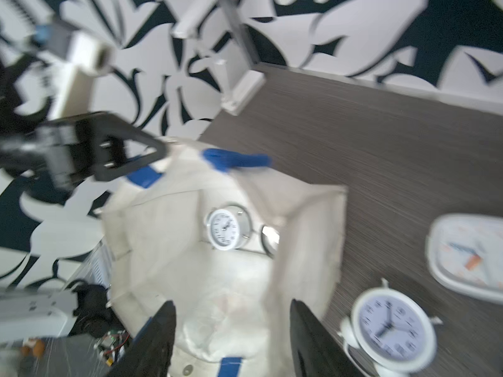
fingers -> the white alarm clock at (389, 327): lateral, vertical, depth in inches?
The fingertips need to go 7.6 inches to the right, 7.3 inches down and 4.3 inches forward.

